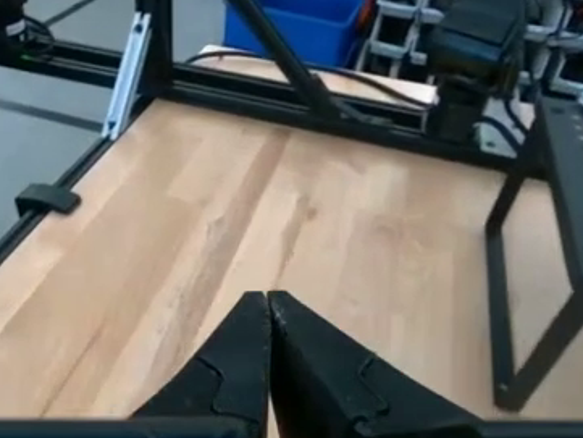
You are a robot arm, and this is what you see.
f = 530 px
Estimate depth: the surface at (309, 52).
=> 2.239m.
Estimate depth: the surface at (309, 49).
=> 2.225m.
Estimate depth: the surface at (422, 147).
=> 0.629m.
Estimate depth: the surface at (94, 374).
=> 0.358m.
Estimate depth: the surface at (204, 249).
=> 0.469m.
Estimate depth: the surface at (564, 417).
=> 0.393m.
